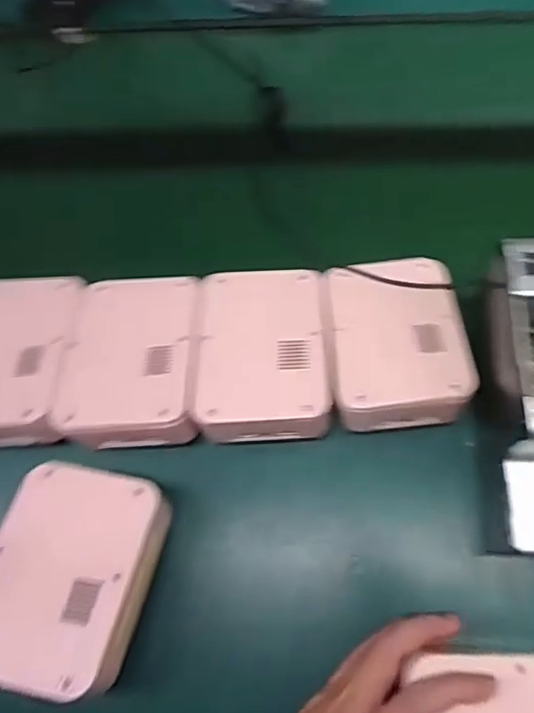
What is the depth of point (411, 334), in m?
0.432
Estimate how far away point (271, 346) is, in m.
0.432
